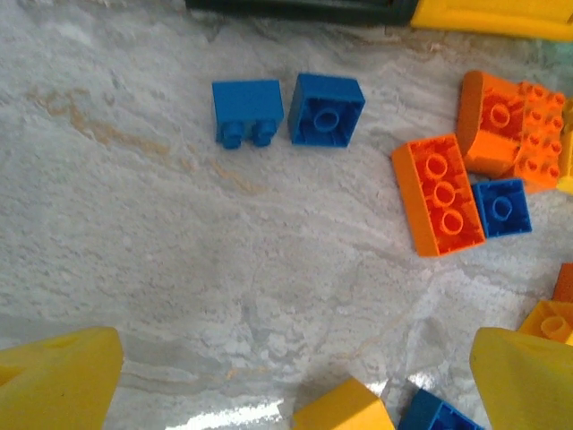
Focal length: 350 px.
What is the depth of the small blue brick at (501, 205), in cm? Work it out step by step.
Real span ≈ 3.2 cm
Endpoints: (496, 180), (507, 234)
Span in the image = √((507 − 496)² + (234 − 180)²) = 55 px
Depth = focal length × real span / span in the image = 350 × 3.2 / 55 = 20.4 cm
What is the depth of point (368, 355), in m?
0.19
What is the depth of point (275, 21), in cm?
20.5
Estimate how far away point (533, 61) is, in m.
0.25
